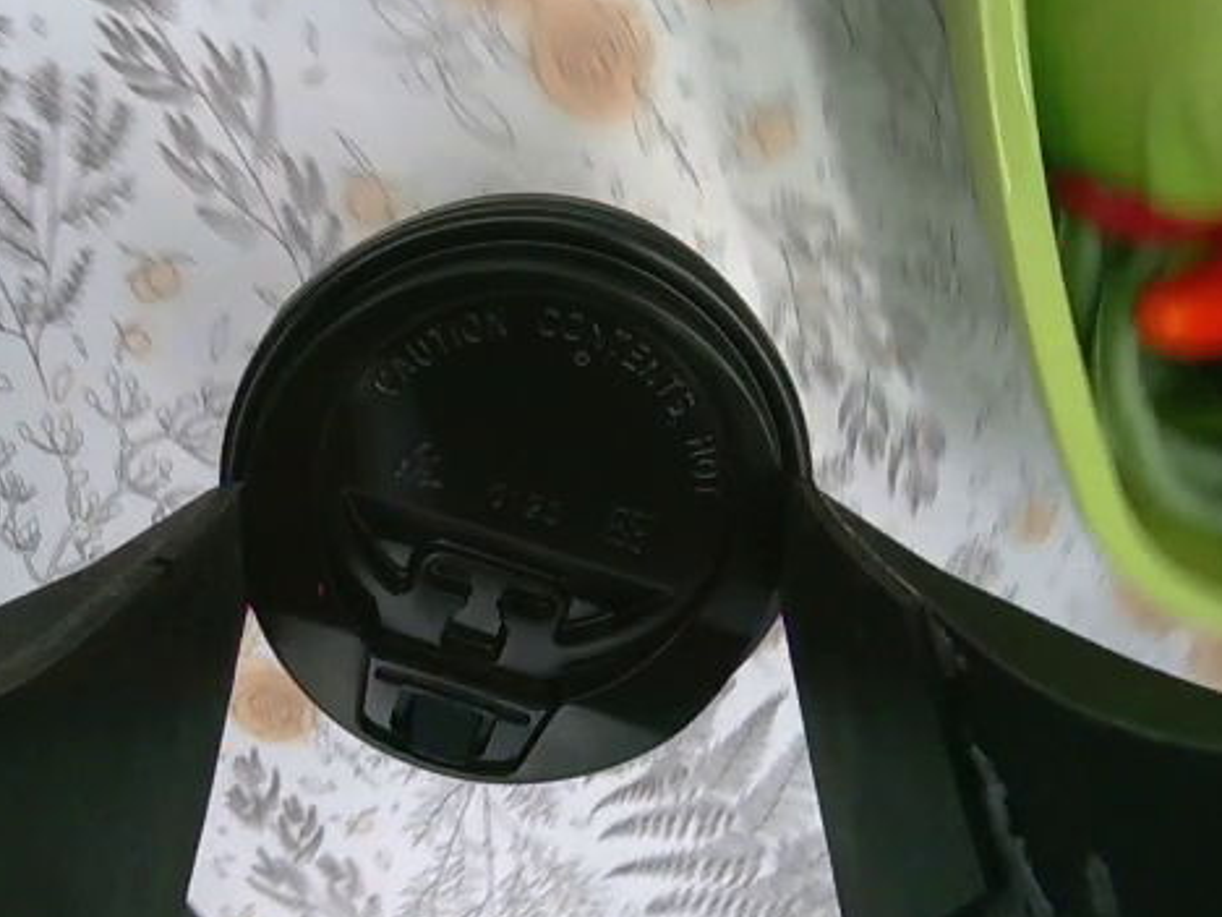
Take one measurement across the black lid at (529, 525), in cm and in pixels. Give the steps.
Real span ≈ 8.6 cm
Endpoints: (463, 205), (581, 773)
Apparent span = √((581 - 463)² + (773 - 205)²) = 580 px
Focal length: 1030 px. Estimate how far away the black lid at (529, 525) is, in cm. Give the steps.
Depth = focal length × real span / apparent span = 1030 × 8.6 / 580 = 15.3 cm
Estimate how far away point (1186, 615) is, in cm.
22.6
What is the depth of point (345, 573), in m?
0.15
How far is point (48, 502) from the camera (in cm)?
30.0
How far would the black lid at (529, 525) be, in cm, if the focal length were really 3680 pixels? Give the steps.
Depth = focal length × real span / apparent span = 3680 × 8.6 / 580 = 54.6 cm
